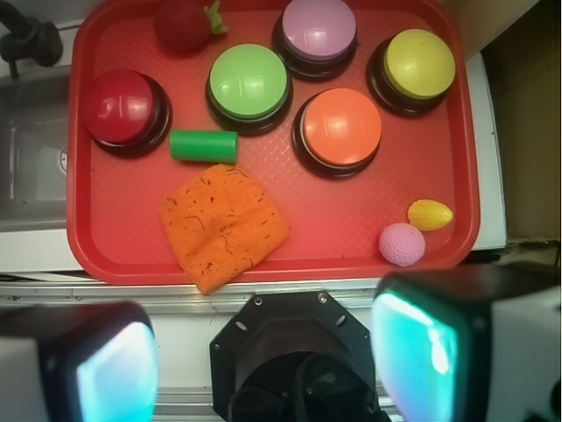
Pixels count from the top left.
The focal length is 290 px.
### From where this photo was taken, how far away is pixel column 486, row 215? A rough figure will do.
299 millimetres

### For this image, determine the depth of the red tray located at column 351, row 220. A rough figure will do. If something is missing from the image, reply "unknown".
292 millimetres

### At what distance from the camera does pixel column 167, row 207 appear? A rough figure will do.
265 millimetres

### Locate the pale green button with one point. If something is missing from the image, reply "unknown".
column 249, row 83

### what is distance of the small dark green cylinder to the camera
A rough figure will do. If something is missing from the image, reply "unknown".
262 millimetres

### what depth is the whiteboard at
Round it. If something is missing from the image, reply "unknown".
unknown

